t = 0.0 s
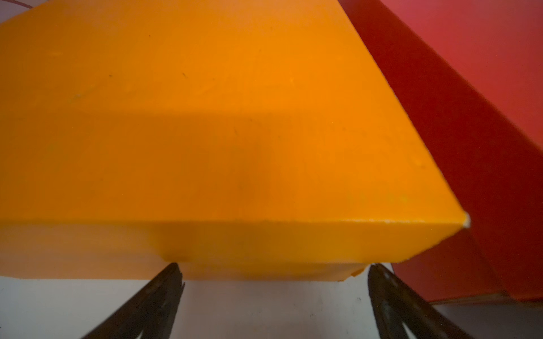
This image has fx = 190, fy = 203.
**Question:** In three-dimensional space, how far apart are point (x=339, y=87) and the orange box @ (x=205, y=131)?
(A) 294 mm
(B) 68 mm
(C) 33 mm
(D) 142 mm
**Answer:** B

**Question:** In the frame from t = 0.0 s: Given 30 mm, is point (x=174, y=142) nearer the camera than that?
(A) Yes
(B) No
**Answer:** B

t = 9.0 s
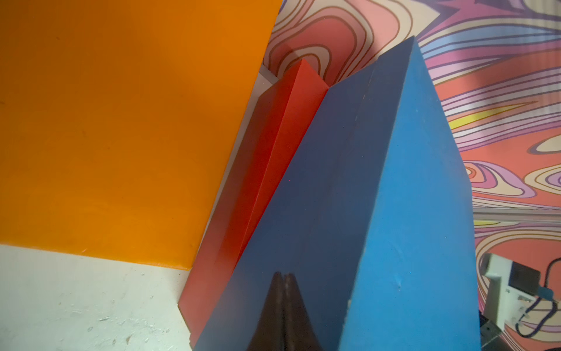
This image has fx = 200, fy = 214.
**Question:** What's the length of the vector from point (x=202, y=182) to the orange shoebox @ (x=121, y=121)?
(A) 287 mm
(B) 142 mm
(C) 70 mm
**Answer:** C

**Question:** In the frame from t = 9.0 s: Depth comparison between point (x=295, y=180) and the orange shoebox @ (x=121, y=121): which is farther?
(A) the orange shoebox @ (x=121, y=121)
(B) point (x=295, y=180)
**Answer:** B

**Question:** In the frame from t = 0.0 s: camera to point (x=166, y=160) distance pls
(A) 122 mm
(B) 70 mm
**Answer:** B

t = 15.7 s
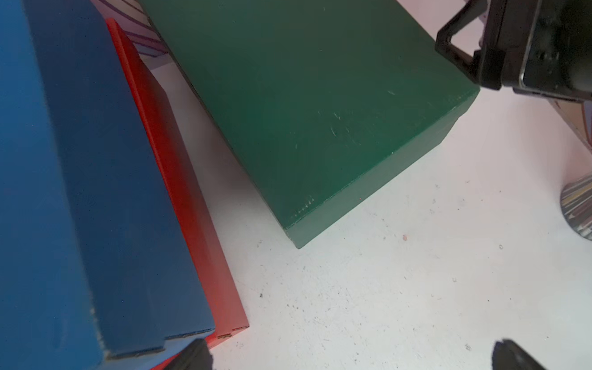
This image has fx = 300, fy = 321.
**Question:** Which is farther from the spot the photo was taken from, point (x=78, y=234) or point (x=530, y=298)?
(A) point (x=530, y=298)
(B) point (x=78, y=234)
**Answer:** A

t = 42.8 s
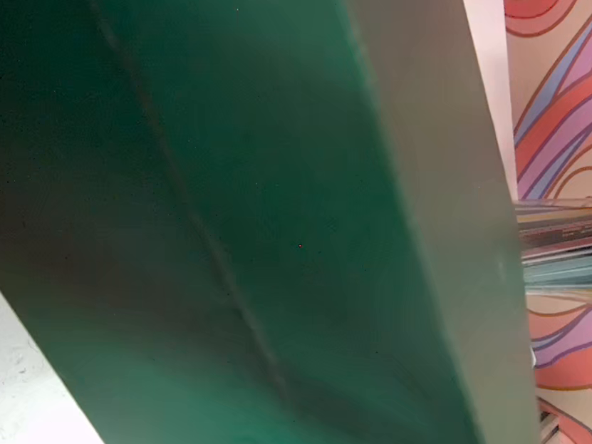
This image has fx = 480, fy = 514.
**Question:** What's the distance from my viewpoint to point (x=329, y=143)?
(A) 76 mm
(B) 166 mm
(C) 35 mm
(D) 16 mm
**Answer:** A

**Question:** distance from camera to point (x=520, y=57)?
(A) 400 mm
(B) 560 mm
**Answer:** B

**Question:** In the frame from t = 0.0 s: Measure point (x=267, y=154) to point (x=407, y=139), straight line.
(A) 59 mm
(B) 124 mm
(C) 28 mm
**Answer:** A

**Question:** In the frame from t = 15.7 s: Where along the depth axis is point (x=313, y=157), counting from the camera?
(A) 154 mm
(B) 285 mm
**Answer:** B

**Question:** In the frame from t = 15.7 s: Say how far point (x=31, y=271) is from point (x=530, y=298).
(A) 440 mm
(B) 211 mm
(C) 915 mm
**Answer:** A

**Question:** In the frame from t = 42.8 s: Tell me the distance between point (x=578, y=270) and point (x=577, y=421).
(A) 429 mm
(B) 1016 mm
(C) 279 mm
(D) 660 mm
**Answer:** C

